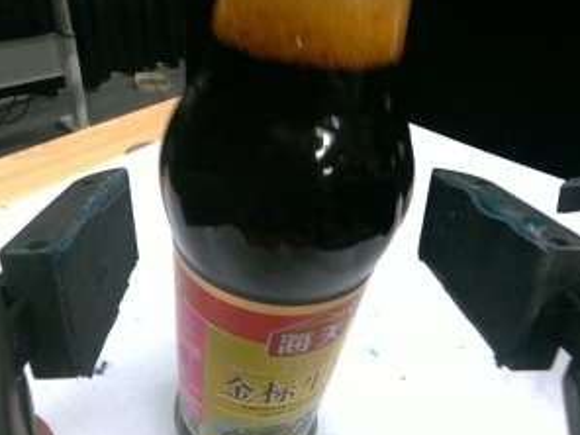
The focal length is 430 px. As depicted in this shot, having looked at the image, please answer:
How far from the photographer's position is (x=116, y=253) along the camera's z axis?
0.091 metres

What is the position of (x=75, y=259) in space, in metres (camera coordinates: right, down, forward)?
(-0.038, 0.007, 0.072)

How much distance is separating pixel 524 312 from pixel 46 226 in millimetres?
91

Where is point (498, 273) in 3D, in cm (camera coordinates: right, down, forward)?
(4.2, 1.1, 8.9)

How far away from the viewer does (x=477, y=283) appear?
9.5 centimetres

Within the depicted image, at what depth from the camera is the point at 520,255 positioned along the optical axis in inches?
3.29

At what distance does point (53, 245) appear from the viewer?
2.67 inches

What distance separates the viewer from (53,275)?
67 mm

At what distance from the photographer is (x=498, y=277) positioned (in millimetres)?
89

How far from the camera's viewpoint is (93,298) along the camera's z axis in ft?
0.260

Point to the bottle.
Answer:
(287, 232)

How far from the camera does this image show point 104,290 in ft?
0.277

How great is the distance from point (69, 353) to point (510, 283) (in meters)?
0.084
